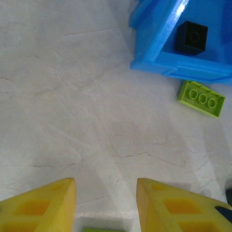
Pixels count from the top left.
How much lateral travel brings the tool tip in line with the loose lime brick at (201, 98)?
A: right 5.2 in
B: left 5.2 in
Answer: A
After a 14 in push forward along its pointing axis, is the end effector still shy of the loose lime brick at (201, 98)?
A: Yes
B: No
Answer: B
